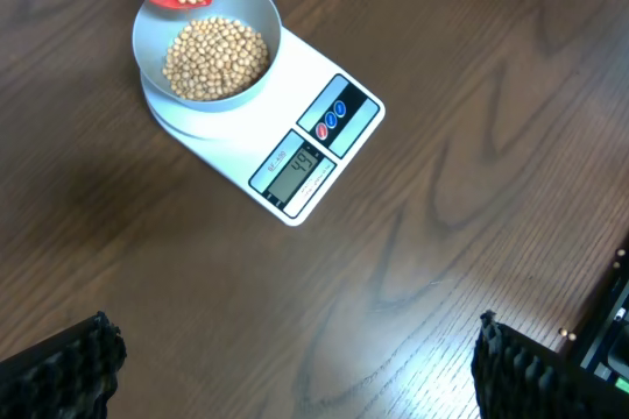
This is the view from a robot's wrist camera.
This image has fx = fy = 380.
side-to-side offset of the bowl located at (160, 22) from fingertips
[A] 120 mm to the left
[B] 120 mm to the right
Answer: A
side-to-side offset of the white scale located at (281, 144) from fingertips
Answer in mm.
Answer: 18 mm to the left
Measured only along the gripper's pointing direction, how far away from the fingertips is the white scale located at (281, 144)?
[A] 478 mm
[B] 157 mm
[C] 274 mm
Answer: C
What's the distance to the bowl located at (160, 22) from the camera position?
[A] 321 mm
[B] 1384 mm
[C] 523 mm
[D] 850 mm
Answer: A
